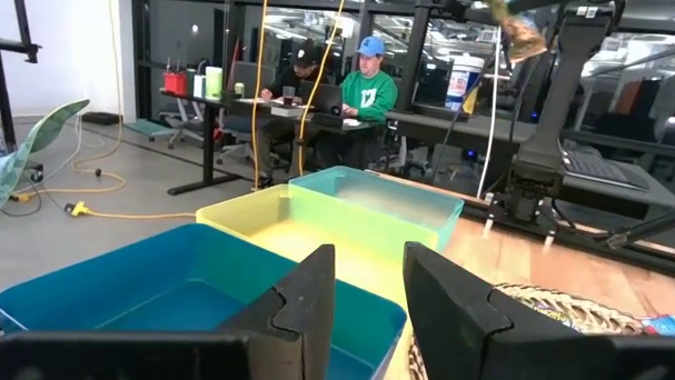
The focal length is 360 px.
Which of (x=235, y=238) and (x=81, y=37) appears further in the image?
(x=81, y=37)

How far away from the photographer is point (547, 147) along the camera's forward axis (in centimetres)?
65.2

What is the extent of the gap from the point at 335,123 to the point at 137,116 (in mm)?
3711

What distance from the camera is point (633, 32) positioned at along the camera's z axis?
3.017 meters

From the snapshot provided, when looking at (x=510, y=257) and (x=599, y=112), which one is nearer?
(x=510, y=257)

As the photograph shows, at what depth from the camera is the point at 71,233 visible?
6.682ft

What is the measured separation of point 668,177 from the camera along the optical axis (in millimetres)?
3111

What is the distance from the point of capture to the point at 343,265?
1.584ft

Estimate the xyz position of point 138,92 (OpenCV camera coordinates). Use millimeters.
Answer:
(-2599, -1269, 4660)

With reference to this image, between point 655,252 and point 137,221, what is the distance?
248.2 cm

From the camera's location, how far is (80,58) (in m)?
4.035

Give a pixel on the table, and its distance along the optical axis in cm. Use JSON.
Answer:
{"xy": [359, 127], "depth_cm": 222.5}

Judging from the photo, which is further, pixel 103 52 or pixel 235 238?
pixel 103 52

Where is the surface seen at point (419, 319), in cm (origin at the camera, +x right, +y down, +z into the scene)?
(2.2, 3.4, 9.4)

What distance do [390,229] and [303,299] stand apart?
0.432 metres

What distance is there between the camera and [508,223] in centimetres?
69.0

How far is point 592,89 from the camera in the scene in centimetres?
323.9

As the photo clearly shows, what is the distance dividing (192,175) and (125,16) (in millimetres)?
2592
